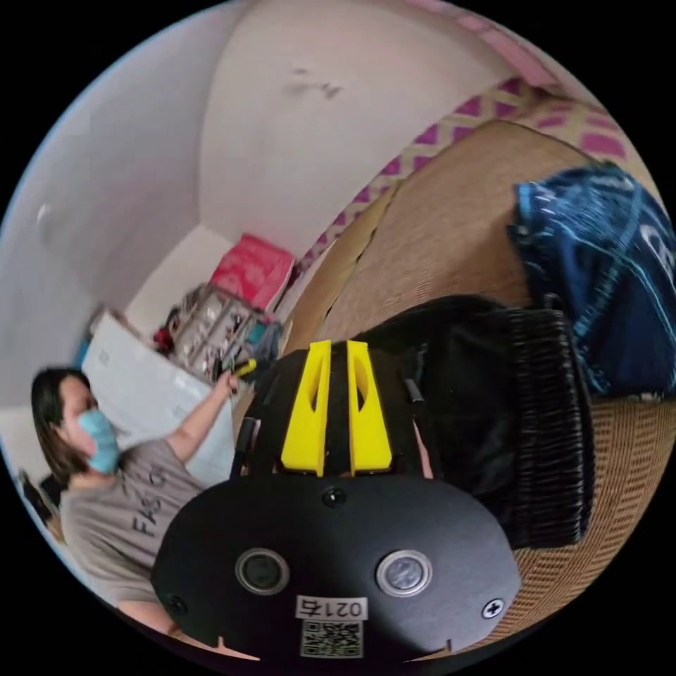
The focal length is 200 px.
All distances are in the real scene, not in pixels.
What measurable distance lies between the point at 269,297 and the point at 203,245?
229.4 cm

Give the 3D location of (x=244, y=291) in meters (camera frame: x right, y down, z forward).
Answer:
(-1.877, -1.007, 3.560)

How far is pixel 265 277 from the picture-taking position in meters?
3.70

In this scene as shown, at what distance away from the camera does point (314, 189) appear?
7.911 ft

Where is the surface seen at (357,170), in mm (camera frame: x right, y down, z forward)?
(209, -2200, 1980)

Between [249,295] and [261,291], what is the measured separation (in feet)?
0.82

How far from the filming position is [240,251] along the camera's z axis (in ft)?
11.74

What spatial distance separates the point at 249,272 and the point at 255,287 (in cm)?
34.0

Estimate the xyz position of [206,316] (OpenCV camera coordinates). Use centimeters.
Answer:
(-293.9, -57.6, 377.5)

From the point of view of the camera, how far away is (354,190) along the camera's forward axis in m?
2.27

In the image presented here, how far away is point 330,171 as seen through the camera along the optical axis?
6.856 feet

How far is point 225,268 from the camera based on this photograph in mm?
3454

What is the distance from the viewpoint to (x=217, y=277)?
133.80 inches

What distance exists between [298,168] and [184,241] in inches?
133.82

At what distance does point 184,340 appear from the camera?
3530mm

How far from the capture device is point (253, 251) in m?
3.66
